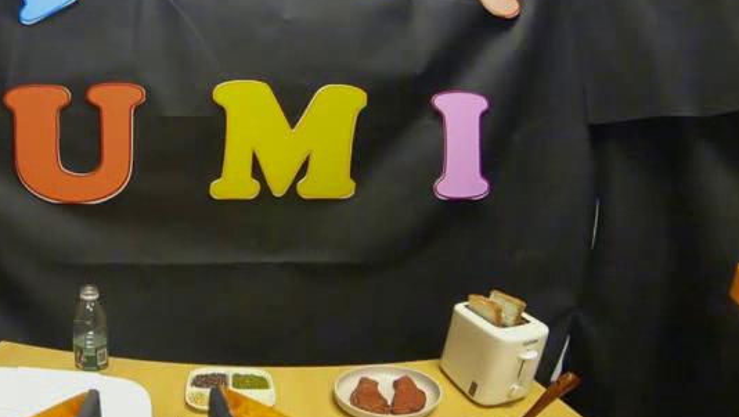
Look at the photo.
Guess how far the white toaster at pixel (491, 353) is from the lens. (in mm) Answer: The white toaster at pixel (491, 353) has a depth from the camera of 690mm.
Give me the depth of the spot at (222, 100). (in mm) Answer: Relative to the camera, the spot at (222, 100) sits at a depth of 859mm.
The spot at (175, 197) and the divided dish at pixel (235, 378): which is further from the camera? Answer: Of the spot at (175, 197) and the divided dish at pixel (235, 378), the camera is farther from the spot at (175, 197).
